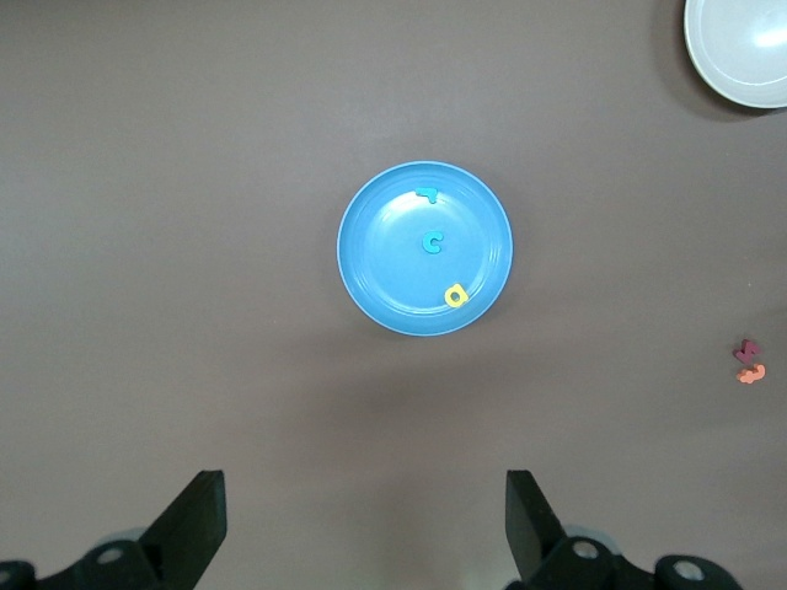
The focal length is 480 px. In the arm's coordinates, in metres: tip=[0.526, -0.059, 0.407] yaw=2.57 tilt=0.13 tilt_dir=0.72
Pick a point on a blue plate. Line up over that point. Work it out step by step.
Blue plate: at (424, 245)
Where the gripper would land: (400, 278)
Error right in the image ≈ 0.029 m
Error up in the image ≈ 0.039 m
Image right, in the arm's axes = (cos(yaw), sin(yaw)) = (cos(2.57), sin(2.57)) = (-0.841, 0.541)
Image up, in the arm's axes = (-sin(yaw), cos(yaw)) = (-0.541, -0.841)
Move = error right × image right + error up × image up = 0.029 × (-0.841, 0.541) + 0.039 × (-0.541, -0.841) = (-0.045, -0.017) m
Target = tip + move = (0.526, -0.059) + (-0.045, -0.017) = (0.481, -0.076) m
Distance to move = √((-0.045)² + (-0.017)²) = 0.048 m
Lined up to begin with (within 0.02 m)? 0.048 ≥ 0.02, so no
